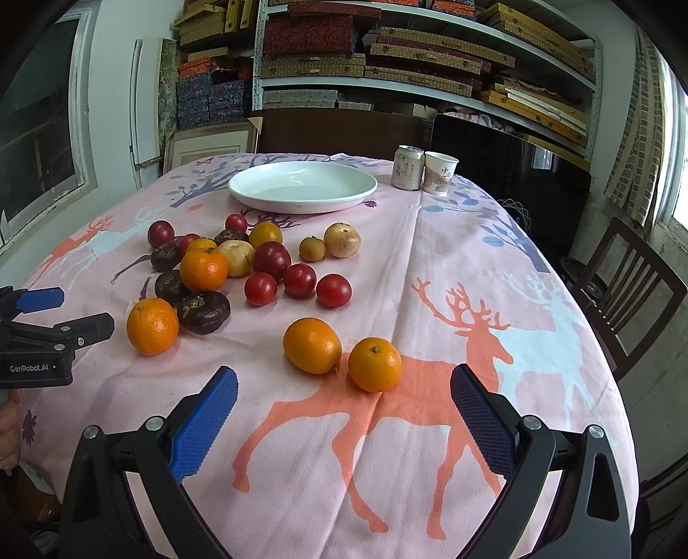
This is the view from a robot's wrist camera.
If the dark brown fruit at (201, 313) is the target, which direction of camera turn would worsen the aim, right or left?
right
Sweeping your eyes across the image from left to right, which do you reach first, the dark brown fruit at (201, 313) or the red tomato at (333, 290)?
the dark brown fruit
When the paper cup is pulled away from the red tomato at (333, 290), which side of the paper cup goes last, right or left?
left
When rendering a z-buffer whose values increase with distance from the camera, which has the larger value, the dark brown fruit at (201, 313) or the paper cup?
the paper cup
